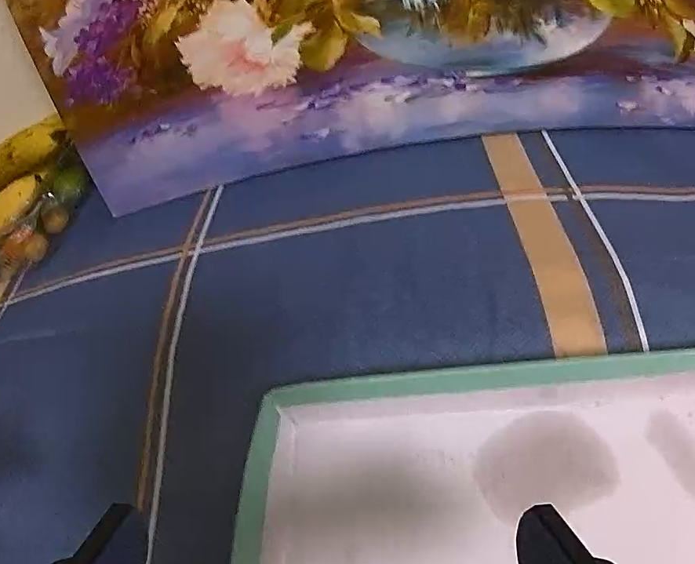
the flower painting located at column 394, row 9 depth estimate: 0.27 m
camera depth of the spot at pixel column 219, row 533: 0.18 m
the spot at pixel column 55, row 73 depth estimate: 0.29 m
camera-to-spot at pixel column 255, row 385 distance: 0.23 m
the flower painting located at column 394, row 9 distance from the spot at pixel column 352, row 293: 0.18 m
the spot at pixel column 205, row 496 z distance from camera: 0.20 m
